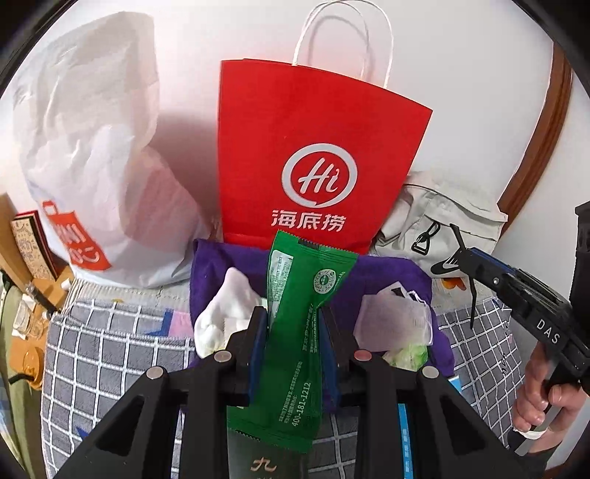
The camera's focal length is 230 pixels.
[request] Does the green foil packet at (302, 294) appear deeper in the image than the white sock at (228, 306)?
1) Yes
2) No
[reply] 2
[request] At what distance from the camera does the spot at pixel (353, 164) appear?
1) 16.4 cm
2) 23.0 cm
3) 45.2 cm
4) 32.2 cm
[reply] 2
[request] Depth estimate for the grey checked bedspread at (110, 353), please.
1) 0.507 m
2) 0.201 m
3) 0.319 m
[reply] 2
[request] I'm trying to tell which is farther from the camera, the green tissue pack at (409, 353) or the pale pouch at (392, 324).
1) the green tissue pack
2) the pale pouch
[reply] 2
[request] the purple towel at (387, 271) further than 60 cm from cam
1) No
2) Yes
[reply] 1
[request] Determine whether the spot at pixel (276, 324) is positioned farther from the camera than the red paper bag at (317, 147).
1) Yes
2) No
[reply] 2
